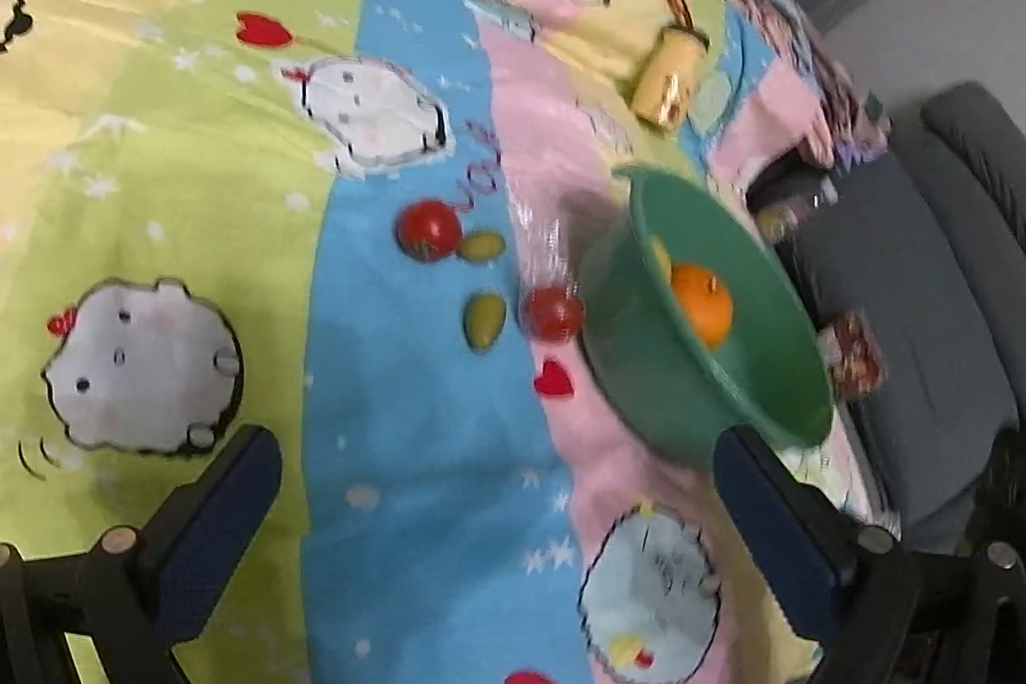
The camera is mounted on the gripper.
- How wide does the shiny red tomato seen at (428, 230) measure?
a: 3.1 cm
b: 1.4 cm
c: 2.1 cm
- a: 3.1 cm
